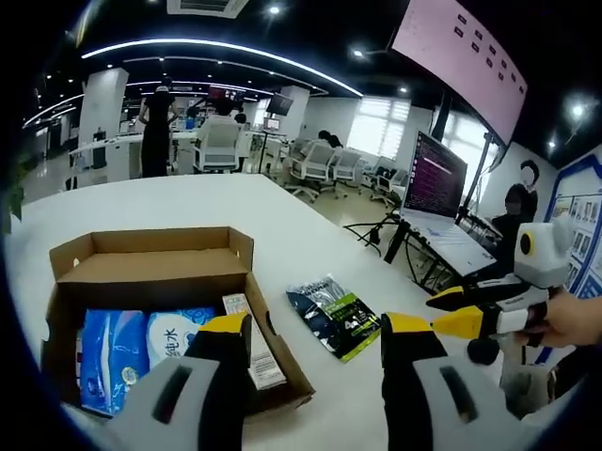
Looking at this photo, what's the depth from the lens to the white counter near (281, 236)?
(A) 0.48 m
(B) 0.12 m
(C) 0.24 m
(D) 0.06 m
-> (A)
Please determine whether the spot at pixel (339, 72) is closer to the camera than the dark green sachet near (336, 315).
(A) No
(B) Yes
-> (A)
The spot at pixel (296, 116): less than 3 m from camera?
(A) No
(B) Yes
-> (A)
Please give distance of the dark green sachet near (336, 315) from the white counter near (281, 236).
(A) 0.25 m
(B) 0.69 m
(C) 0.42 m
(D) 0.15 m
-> (A)
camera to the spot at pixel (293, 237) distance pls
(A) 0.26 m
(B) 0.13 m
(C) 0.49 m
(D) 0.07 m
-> (C)
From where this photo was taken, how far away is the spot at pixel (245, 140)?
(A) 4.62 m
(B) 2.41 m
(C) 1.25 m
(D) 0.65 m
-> (A)
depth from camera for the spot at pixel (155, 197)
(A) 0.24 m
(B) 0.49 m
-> (B)
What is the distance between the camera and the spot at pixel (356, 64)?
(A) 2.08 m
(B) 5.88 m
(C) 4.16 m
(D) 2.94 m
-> (D)
